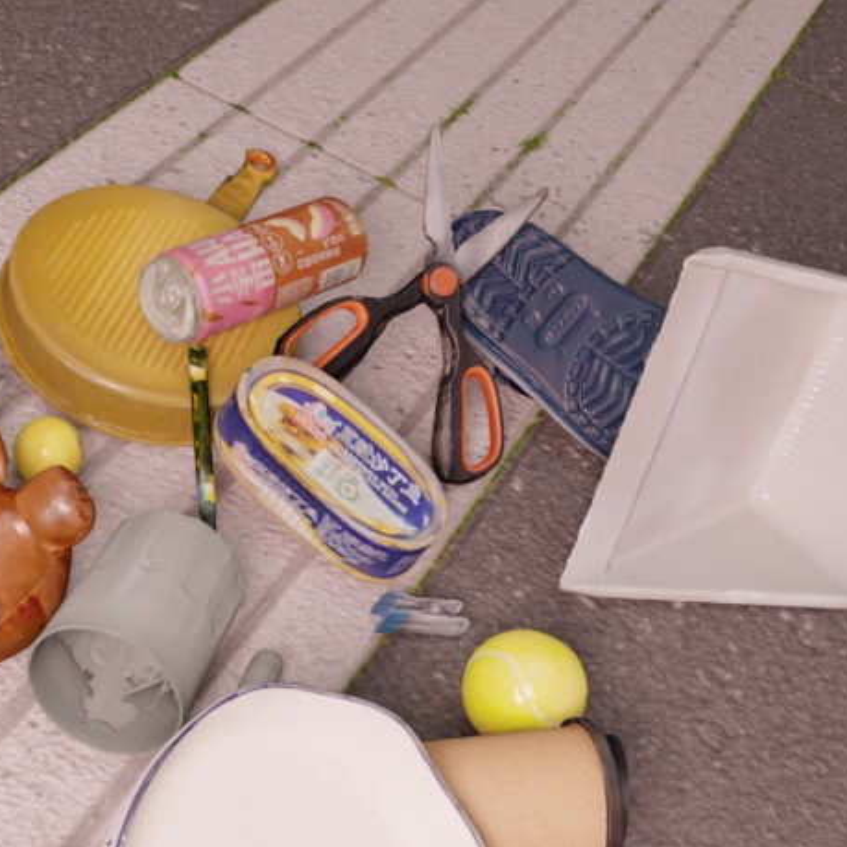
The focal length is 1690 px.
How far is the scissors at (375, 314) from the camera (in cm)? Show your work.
Opposite edges: (439, 130), (275, 353)
True size across the view ≈ 17.4 cm
Size in the image = √((439 - 275)² + (353 - 130)²) = 277 px
Depth = focal length × true size / size in the image = 1690 × 17.4 / 277 = 106.2 cm
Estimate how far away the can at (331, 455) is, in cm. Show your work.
Opposite edges: (239, 379), (432, 548)
True size across the view ≈ 14.9 cm
Size in the image = √((432 - 239)² + (548 - 379)²) = 257 px
Depth = focal length × true size / size in the image = 1690 × 14.9 / 257 = 98.0 cm
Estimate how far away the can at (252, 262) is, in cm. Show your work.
Opposite edges: (143, 314), (361, 220)
True size across the view ≈ 14.6 cm
Size in the image = √((361 - 143)² + (314 - 220)²) = 237 px
Depth = focal length × true size / size in the image = 1690 × 14.6 / 237 = 104.1 cm
